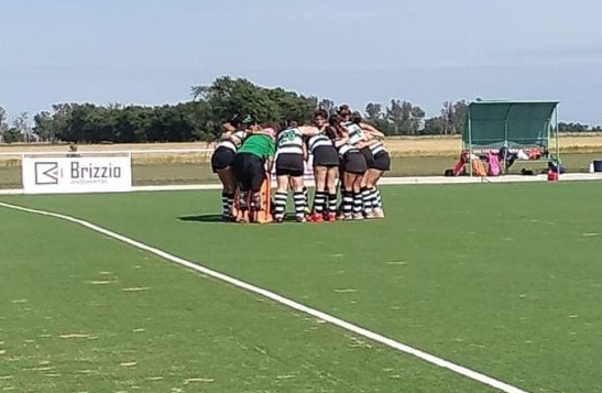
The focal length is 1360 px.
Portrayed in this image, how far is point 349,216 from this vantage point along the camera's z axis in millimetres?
22408

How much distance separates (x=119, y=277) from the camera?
14044 millimetres

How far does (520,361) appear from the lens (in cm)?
885

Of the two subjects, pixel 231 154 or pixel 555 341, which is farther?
pixel 231 154

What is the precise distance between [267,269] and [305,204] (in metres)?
7.41

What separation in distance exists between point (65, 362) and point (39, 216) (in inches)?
633

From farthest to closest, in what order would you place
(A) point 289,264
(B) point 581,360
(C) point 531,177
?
(C) point 531,177 → (A) point 289,264 → (B) point 581,360

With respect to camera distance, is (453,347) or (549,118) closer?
(453,347)

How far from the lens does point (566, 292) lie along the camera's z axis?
12318 millimetres

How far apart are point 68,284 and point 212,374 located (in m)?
5.29

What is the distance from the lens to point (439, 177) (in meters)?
41.9

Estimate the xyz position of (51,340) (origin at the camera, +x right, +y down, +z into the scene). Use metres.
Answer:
(-1.84, 1.06, 10.03)

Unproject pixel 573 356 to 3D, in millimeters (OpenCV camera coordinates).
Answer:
(1798, 1052, 9027)

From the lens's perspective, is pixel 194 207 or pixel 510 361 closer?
pixel 510 361

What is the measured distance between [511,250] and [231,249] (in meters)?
3.48

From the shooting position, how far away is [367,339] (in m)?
9.83

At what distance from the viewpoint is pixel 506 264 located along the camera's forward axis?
48.6 ft

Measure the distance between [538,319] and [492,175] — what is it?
32.1 m

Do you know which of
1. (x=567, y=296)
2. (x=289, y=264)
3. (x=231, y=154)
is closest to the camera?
(x=567, y=296)

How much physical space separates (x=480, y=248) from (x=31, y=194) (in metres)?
20.8

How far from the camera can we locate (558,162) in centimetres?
4379

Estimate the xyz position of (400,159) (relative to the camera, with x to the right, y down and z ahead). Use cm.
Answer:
(529, -200, 7297)

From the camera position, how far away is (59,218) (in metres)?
23.9
